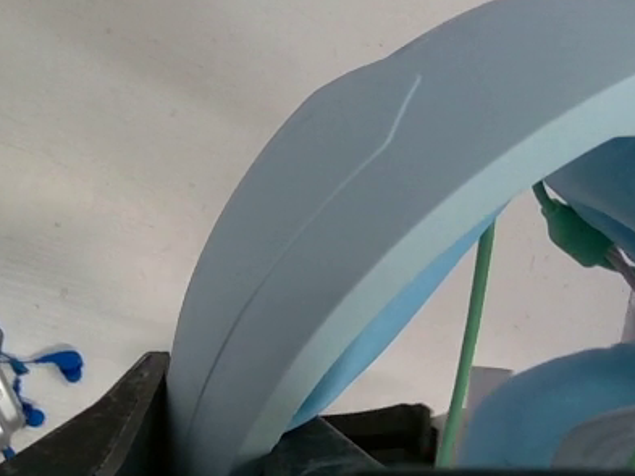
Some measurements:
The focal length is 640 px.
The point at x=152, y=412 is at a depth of 10.9 cm.
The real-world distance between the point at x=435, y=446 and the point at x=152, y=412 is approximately 29.4 cm.
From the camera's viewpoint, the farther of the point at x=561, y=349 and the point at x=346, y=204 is the point at x=561, y=349.
